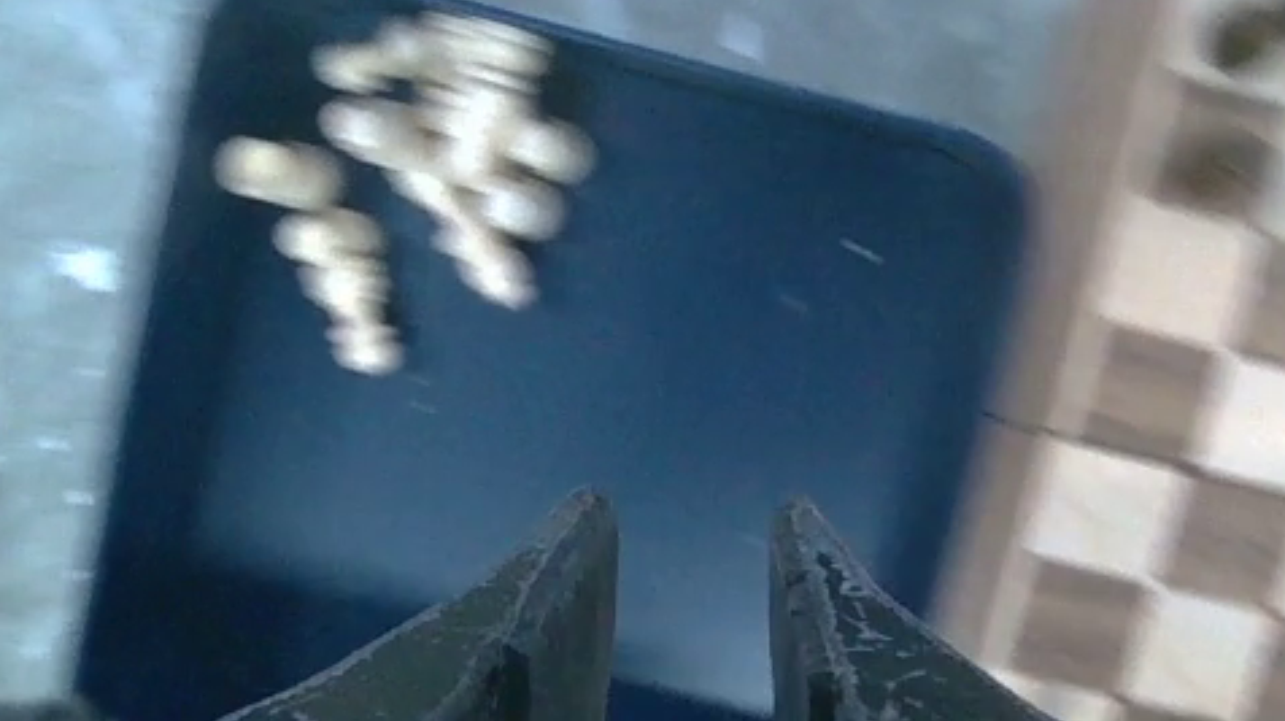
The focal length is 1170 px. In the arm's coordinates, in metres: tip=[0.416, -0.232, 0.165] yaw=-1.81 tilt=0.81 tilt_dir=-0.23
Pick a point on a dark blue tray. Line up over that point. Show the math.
Dark blue tray: pixel (746, 363)
Going straight down, the gripper lands at: (723, 396)
Gap right in the image ≈ 0.005 m
Gap up in the image ≈ 0.008 m
Image right, in the arm's axes = (cos(yaw), sin(yaw)) = (cos(-1.81), sin(-1.81)) = (-0.237, -0.972)
Image up, in the arm's axes = (-sin(yaw), cos(yaw)) = (0.972, -0.237)
Move = gap right × image right + gap up × image up = 0.005 × (-0.237, -0.972) + 0.008 × (0.972, -0.237) = (0.007, -0.007) m
Target = tip + move = (0.416, -0.232) + (0.007, -0.007) = (0.423, -0.239) m
Length of the move = √(0.007² + (-0.007)²) = 0.010 m
Lined up to begin with (within 0.02 m)? 0.010 < 0.02, so yes
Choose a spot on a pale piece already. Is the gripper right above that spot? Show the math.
Pale piece already: pixel (276, 174)
Going straight down, the gripper lands at: (723, 396)
Gap right in the image ≈ -0.104 m
Gap up in the image ≈ 0.053 m
Image right, in the arm's axes = (cos(yaw), sin(yaw)) = (cos(-1.81), sin(-1.81)) = (-0.237, -0.972)
Image up, in the arm's axes = (-sin(yaw), cos(yaw)) = (0.972, -0.237)
Move = gap right × image right + gap up × image up = -0.104 × (-0.237, -0.972) + 0.053 × (0.972, -0.237) = (0.076, 0.089) m
Target = tip + move = (0.416, -0.232) + (0.076, 0.089) = (0.492, -0.143) m
Length of the move = √(0.076² + 0.089²) = 0.117 m
Lined up (within 0.02 m)? 0.117 ≥ 0.02, so no
